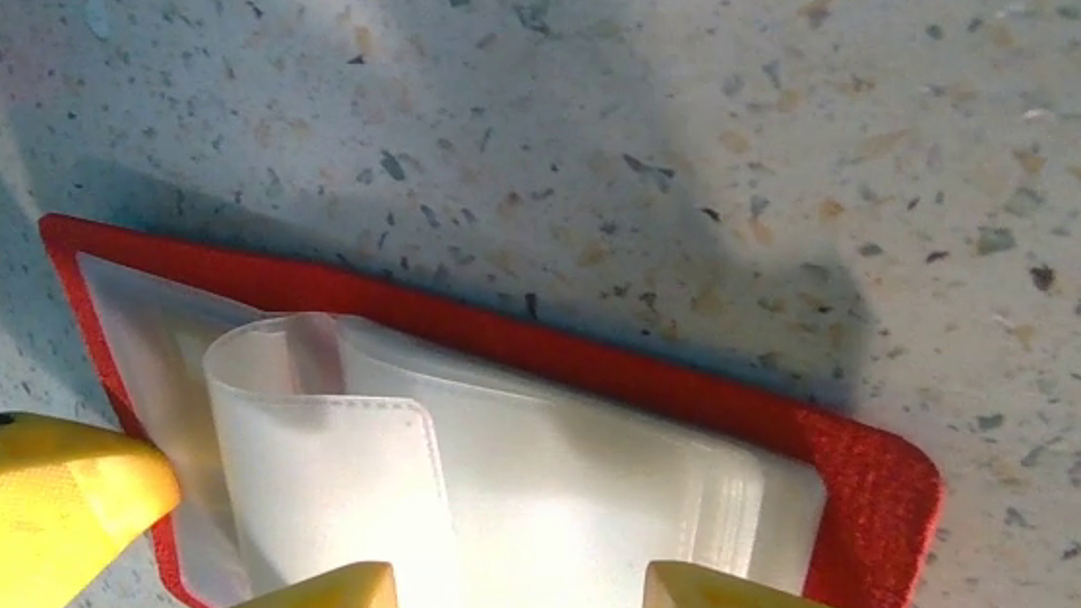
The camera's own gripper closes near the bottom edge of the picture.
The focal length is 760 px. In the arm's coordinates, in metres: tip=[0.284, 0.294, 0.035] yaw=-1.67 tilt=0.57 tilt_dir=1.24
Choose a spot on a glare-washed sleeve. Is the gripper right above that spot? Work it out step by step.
Glare-washed sleeve: pixel (525, 467)
Where the gripper would land: (585, 530)
Error right in the picture ≈ -0.010 m
Error up in the picture ≈ 0.008 m
Picture right, in the arm's axes = (cos(yaw), sin(yaw)) = (cos(-1.67), sin(-1.67)) = (-0.099, -0.995)
Picture up, in the arm's axes = (-sin(yaw), cos(yaw)) = (0.995, -0.099)
Move = error right × picture right + error up × picture up = -0.010 × (-0.099, -0.995) + 0.008 × (0.995, -0.099) = (0.009, 0.009) m
New position = tip + move = (0.284, 0.294) + (0.009, 0.009) = (0.293, 0.303) m
Length of the move = √(0.009² + 0.009²) = 0.013 m
Lined up (within 0.02 m)? 0.013 < 0.02, so yes
